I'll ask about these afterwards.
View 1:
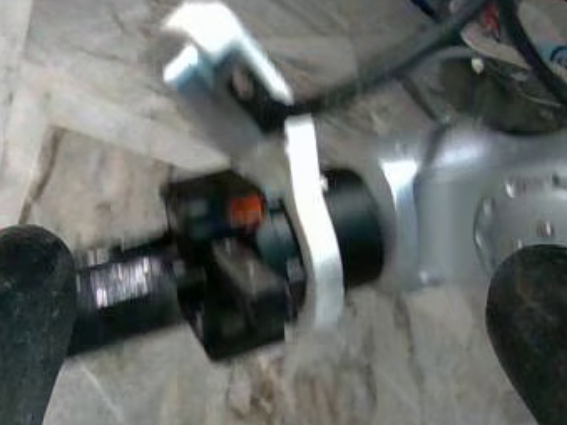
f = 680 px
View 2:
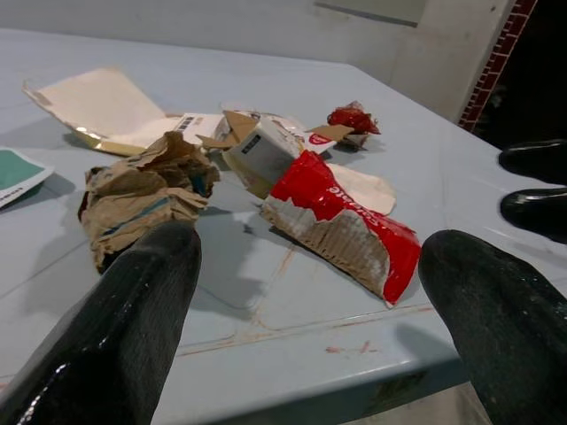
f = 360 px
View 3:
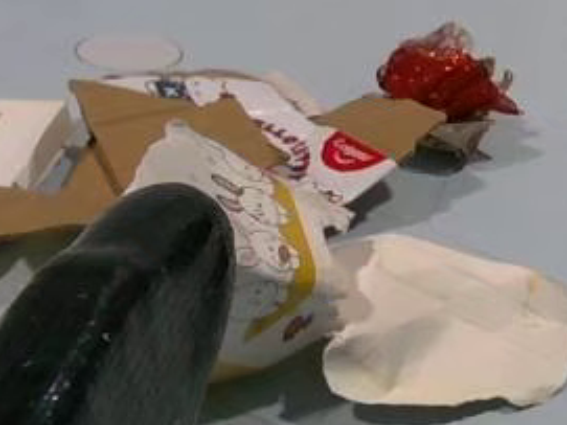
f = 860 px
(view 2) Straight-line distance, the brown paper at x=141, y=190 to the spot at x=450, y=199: 0.296 m.
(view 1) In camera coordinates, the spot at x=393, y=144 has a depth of 0.247 m.
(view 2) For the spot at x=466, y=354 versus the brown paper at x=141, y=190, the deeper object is the brown paper at x=141, y=190.
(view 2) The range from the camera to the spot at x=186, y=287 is 0.089 m.
